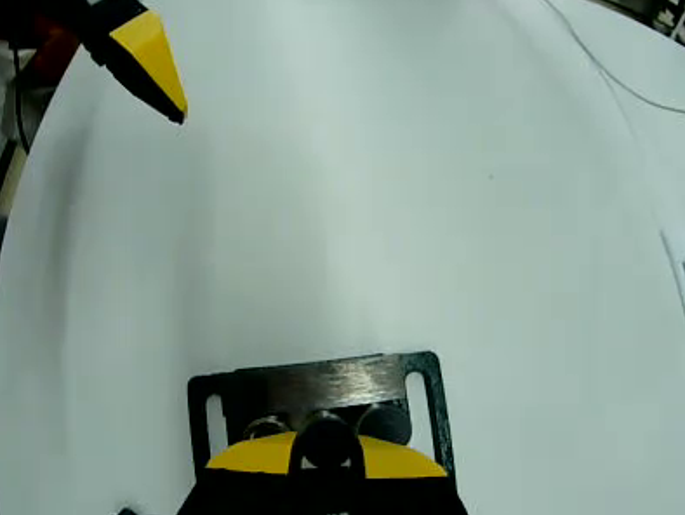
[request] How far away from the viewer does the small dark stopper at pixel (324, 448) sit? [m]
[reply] about 0.113 metres
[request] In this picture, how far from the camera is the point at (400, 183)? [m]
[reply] about 0.243 metres
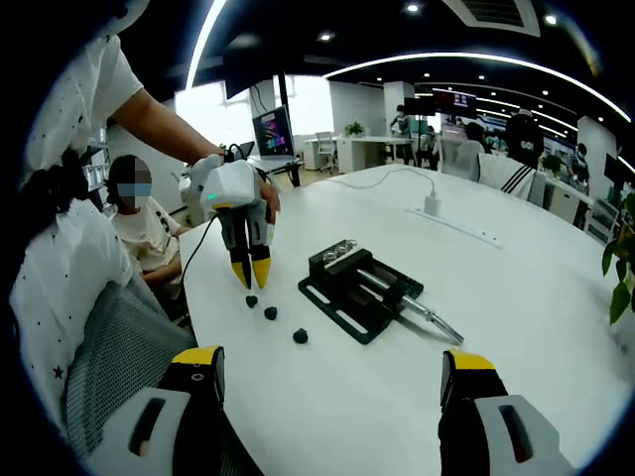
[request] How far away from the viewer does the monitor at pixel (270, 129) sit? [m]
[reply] about 0.828 metres
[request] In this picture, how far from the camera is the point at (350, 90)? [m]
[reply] about 4.231 metres
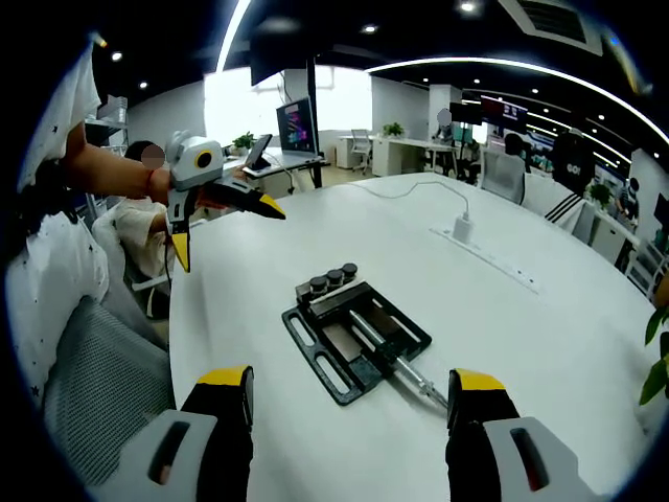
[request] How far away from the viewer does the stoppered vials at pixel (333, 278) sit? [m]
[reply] about 0.263 metres
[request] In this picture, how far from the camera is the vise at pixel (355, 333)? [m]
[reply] about 0.242 metres
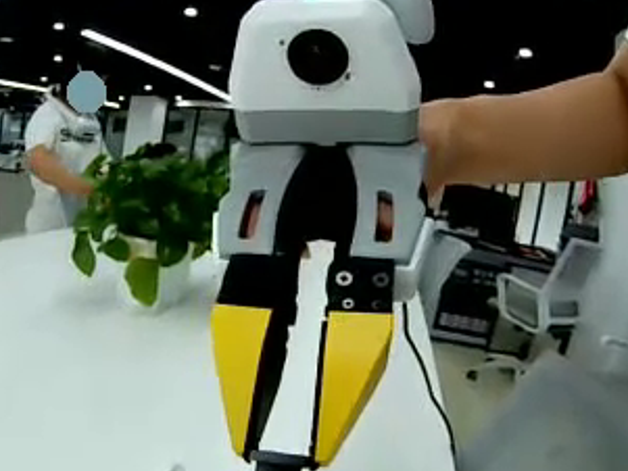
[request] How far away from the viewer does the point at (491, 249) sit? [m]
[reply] about 2.930 metres
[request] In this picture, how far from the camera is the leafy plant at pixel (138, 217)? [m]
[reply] about 0.715 metres
